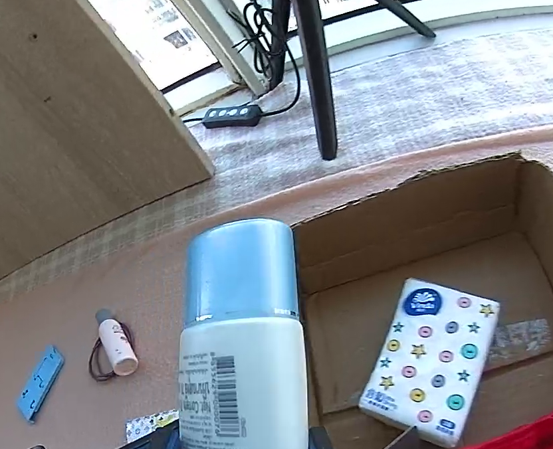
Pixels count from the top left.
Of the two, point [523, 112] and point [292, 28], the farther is point [292, 28].
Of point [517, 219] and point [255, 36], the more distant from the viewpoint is point [255, 36].
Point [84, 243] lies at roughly 42.6 centimetres from the camera.
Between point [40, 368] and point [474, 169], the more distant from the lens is point [40, 368].
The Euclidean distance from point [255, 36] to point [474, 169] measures 23.3 centimetres.
